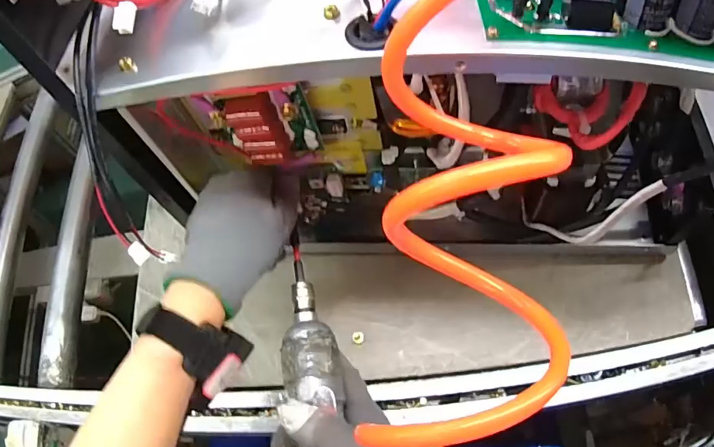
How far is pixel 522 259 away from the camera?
0.46 m

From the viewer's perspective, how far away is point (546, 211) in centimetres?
42.0

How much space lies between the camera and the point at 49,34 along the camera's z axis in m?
0.26

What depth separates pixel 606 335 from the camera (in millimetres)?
406

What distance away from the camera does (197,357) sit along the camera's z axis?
0.945 ft

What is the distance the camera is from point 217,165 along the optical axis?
1.293ft

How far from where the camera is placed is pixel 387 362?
422 mm

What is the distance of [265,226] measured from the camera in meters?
0.33
